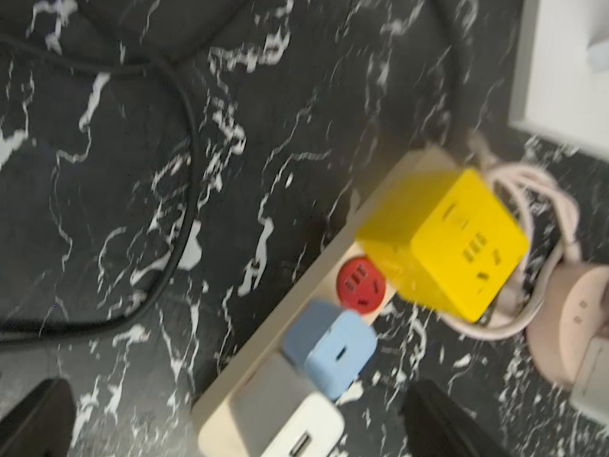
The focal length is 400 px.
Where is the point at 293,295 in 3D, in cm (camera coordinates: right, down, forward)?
(-1.0, 4.2, 28.3)

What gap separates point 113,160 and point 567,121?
368 mm

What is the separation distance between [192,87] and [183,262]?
0.373 feet

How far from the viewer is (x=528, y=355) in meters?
0.374

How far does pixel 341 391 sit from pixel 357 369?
14mm

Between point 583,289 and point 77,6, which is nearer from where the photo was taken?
point 77,6

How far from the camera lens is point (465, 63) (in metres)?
0.345

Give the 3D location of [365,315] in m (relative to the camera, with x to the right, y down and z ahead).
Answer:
(0.037, 0.053, 0.283)

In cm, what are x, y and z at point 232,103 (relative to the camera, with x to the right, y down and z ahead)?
(-5.2, -8.4, 27.1)

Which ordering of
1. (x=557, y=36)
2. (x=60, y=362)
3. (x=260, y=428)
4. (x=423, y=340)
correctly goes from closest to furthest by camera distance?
(x=260, y=428)
(x=60, y=362)
(x=423, y=340)
(x=557, y=36)

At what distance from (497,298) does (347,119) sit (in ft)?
0.605

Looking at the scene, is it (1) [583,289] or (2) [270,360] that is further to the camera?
(1) [583,289]

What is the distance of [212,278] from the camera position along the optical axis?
271 millimetres

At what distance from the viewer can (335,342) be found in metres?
0.227

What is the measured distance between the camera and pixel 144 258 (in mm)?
253

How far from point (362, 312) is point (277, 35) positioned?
192 mm

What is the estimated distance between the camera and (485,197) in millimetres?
236

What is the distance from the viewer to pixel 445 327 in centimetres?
34.3

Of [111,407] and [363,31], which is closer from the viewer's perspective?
[111,407]

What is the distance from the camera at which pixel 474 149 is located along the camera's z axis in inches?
13.72

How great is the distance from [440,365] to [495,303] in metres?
0.065

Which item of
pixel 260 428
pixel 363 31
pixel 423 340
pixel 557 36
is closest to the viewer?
pixel 260 428

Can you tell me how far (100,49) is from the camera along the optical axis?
9.28 inches
